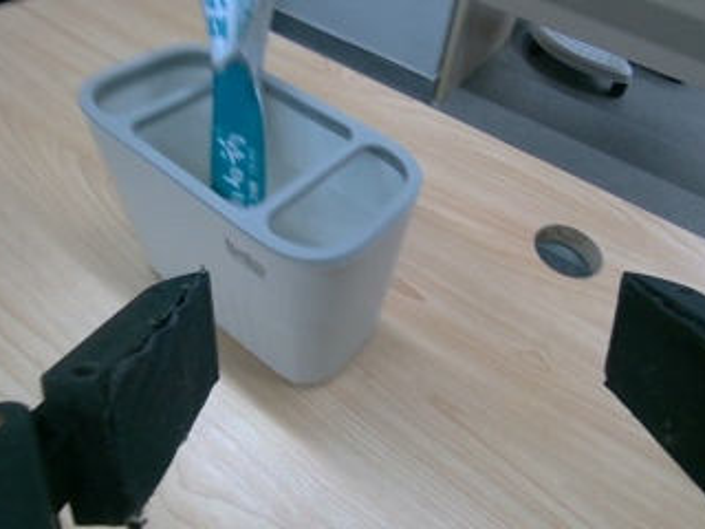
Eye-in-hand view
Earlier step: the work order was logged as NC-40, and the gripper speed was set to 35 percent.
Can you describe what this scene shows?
A pale plastic holder with a grey rim and separate compartments stands on a light wood-grain surface, with a teal-and-white tube upright inside it. There is a round hole in the surface to the right, and dark gripper fingers show at the left and right edges.
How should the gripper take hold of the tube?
Grip gently and lift straight up.
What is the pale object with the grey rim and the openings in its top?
It is a plastic holder divided into compartments.
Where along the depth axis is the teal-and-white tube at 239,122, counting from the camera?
207 mm
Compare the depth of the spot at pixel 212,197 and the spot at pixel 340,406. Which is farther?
the spot at pixel 340,406
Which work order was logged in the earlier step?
NC-40
